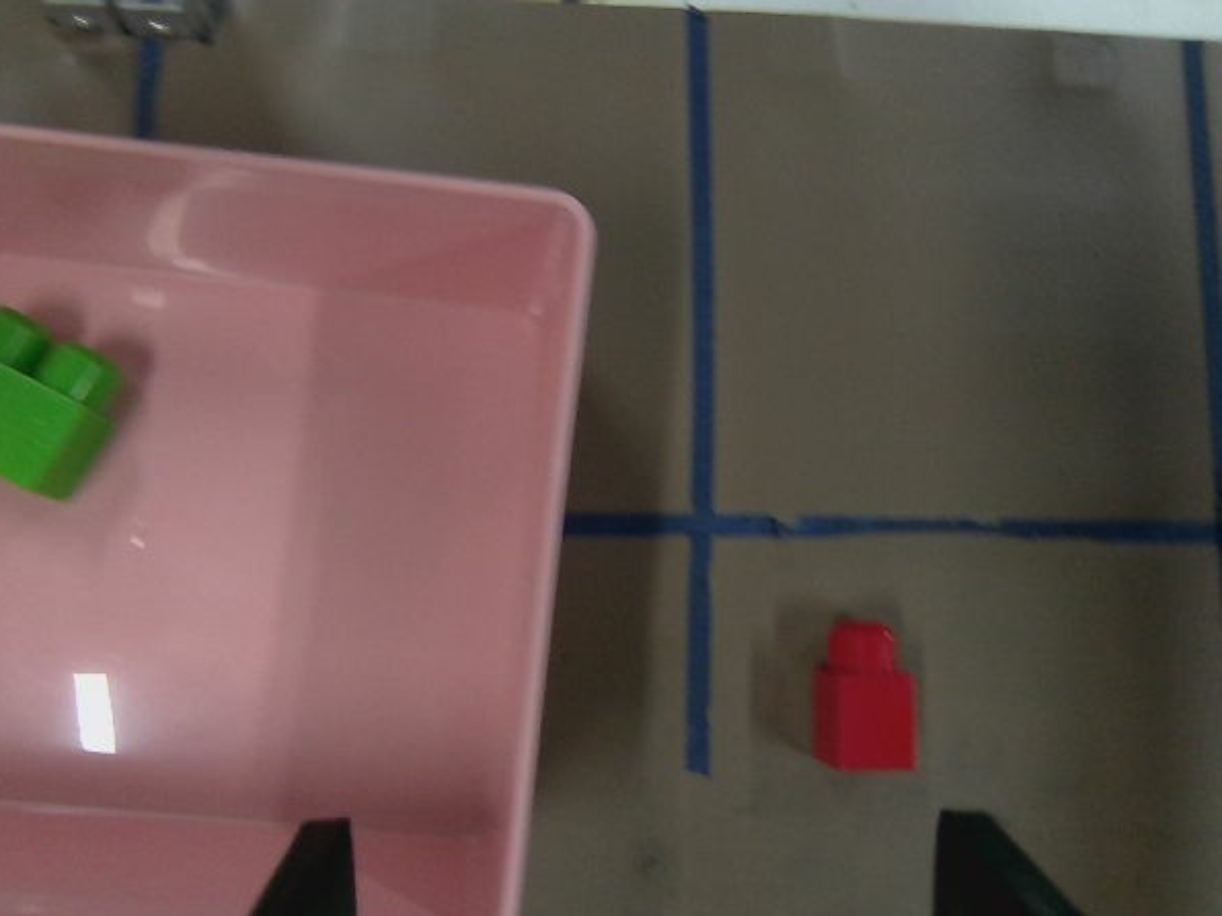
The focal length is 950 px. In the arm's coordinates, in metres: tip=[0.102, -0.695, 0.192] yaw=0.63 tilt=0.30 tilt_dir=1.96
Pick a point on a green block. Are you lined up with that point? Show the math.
Green block: pixel (11, 399)
Where the gripper would land: (569, 757)
Offset right in the image ≈ -0.195 m
Offset up in the image ≈ 0.128 m
Image right, in the arm's axes = (cos(yaw), sin(yaw)) = (cos(0.63), sin(0.63)) = (0.808, 0.589)
Image up, in the arm's axes = (-sin(yaw), cos(yaw)) = (-0.589, 0.808)
Move = offset right × image right + offset up × image up = -0.195 × (0.808, 0.589) + 0.128 × (-0.589, 0.808) = (-0.233, -0.011) m
New position = tip + move = (0.102, -0.695) + (-0.233, -0.011) = (-0.131, -0.706) m
Length of the move = √((-0.233)² + (-0.011)²) = 0.233 m
Lined up (within 0.02 m)? 0.233 ≥ 0.02, so no
